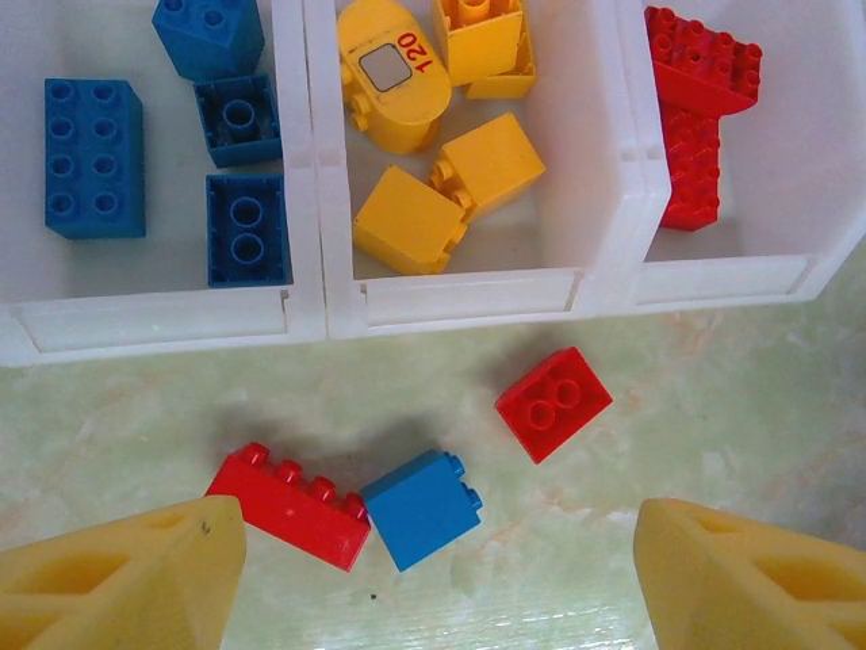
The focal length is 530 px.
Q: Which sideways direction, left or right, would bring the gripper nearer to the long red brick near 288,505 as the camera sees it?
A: Left
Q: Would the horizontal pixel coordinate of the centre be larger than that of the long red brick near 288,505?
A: Yes
